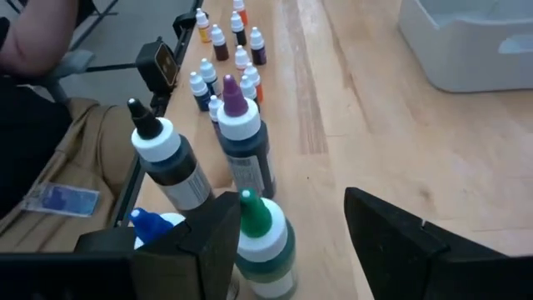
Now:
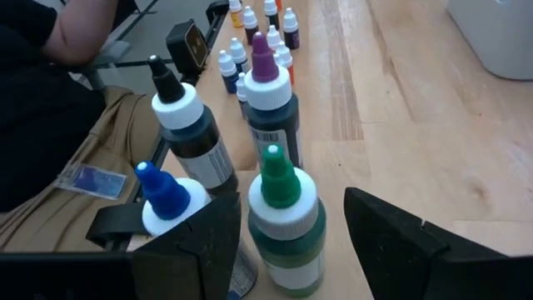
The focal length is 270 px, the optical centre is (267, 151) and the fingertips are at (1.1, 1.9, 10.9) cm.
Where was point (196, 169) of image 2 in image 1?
[176, 195]
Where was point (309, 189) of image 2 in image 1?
[278, 218]
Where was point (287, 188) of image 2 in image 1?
[260, 222]
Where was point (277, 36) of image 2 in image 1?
[245, 55]
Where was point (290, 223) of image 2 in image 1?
[264, 249]
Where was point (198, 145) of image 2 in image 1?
[177, 174]
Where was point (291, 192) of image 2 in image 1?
[264, 224]
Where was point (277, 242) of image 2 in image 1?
[255, 264]
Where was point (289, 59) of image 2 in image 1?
[257, 78]
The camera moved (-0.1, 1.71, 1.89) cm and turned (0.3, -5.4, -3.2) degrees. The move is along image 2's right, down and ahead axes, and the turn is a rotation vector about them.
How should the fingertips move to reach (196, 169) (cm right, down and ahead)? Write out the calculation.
Match in image 1: (176, 195)
Lens distortion: small
Corrected for the turn = (176, 195) rotated by (-0.3, 5.4, 3.2) degrees = (201, 191)
Disparity in y = 191 - 169 = 22 px
Pixels from centre = 191 - 151 = 40 px
Depth = (focal length × move down - pixels from centre × move ahead) / disparity = (270 × 1.71 - 40 × 1.89) / 22 = (461.7 - 75.6) / 22 = 386.1 / 22 = 17.6 cm
Right of the camera = (x - centre x) × depth / focal length = (196 - 267) × 17.6 / 270 = -4.6 cm
Down from the camera = (y - centre y) × depth / focal length = (169 - 151) × 17.6 / 270 = 1.2 cm
From the fingertips = (right, down, depth) - fingertips = (-4.6, 1.2, 17.6) - (1.1, 1.9, 10.9) = (-5.7, -0.7, 6.7) cm
Between the fingers? no
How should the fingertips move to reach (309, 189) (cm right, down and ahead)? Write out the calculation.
Match in image 1: (278, 218)
Lens distortion: small
Corrected for the turn = (278, 218) rotated by (-0.3, 5.4, 3.2) degrees = (300, 221)
Disparity in y = 221 - 189 = 32 px
Pixels from centre = 221 - 151 = 70 px
Depth = (focal length × move down - pixels from centre × move ahead) / disparity = (270 × 1.71 - 70 × 1.89) / 32 = (461.7 - 132.3) / 32 = 329.4 / 32 = 10.3 cm
Right of the camera = (x - centre x) × depth / focal length = (309 - 267) × 10.3 / 270 = 1.6 cm
Down from the camera = (y - centre y) × depth / focal length = (189 - 151) × 10.3 / 270 = 1.4 cm
From the fingertips = (right, down, depth) - fingertips = (1.6, 1.4, 10.3) - (1.1, 1.9, 10.9) = (0.5, -0.5, -0.6) cm
Between the fingers? yes
